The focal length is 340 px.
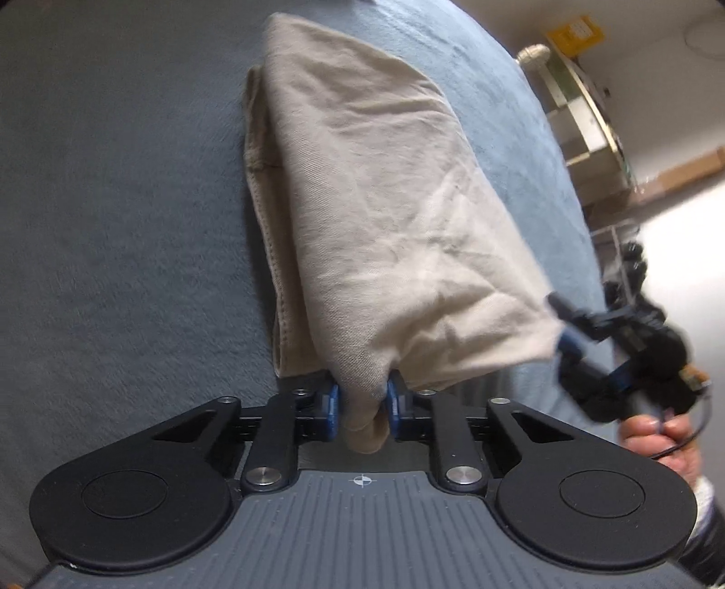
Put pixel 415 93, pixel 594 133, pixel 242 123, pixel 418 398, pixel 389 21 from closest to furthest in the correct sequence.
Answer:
pixel 418 398 < pixel 242 123 < pixel 415 93 < pixel 389 21 < pixel 594 133

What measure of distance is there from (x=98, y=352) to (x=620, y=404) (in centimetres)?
35.5

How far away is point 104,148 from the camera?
12.1 cm

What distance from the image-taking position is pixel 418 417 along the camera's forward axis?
0.296ft

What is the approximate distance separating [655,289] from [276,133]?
1.694m

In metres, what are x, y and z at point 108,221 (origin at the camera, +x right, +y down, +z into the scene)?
(-0.117, -0.037, 0.122)

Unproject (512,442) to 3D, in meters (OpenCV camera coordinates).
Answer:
(0.035, 0.033, 0.071)

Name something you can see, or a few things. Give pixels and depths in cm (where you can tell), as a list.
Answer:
- blue-grey bed cover [113, 204]: 12.3 cm
- folded beige garment [380, 218]

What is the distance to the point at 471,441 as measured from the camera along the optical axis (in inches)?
2.86

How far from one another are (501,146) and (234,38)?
381 millimetres

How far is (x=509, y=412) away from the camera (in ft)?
0.278

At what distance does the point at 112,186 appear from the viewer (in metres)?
0.124

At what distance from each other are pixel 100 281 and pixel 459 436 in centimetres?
14.9

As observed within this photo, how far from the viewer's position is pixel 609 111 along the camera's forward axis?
1.206 metres

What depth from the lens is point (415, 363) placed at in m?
0.151

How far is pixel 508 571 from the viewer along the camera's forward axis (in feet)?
0.123

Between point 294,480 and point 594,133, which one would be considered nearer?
point 294,480

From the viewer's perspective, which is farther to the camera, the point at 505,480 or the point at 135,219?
the point at 135,219
